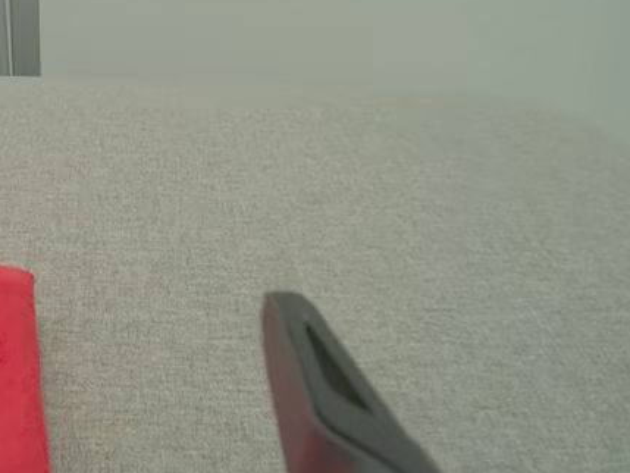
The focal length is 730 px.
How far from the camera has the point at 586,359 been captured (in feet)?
1.03

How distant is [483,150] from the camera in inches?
17.48

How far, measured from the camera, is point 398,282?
0.32 metres

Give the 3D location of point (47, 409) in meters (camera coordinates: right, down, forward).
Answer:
(-0.085, 0.057, 0.222)

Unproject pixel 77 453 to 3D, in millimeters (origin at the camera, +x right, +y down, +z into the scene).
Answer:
(-71, 68, 212)

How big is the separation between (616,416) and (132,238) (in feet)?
0.62

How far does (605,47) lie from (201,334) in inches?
26.90

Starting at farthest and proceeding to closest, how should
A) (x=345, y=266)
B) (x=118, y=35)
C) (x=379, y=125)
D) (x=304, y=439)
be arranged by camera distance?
1. (x=118, y=35)
2. (x=379, y=125)
3. (x=345, y=266)
4. (x=304, y=439)

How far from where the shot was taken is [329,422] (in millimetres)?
89

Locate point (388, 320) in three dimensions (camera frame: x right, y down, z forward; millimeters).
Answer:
(27, 33, 301)

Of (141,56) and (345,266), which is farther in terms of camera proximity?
(141,56)

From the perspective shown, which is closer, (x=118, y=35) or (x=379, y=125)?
(x=379, y=125)

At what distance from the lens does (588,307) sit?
341 millimetres

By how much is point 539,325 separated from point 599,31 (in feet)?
1.89

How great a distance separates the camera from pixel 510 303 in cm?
33.0

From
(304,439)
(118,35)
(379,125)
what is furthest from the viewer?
(118,35)

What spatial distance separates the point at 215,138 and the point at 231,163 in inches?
1.09

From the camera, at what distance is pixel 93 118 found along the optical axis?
0.39 meters

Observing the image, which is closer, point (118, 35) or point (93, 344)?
point (93, 344)

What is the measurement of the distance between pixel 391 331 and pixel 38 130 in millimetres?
209

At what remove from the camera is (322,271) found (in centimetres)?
31.7

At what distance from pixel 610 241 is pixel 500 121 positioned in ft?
0.41

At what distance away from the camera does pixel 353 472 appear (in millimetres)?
84
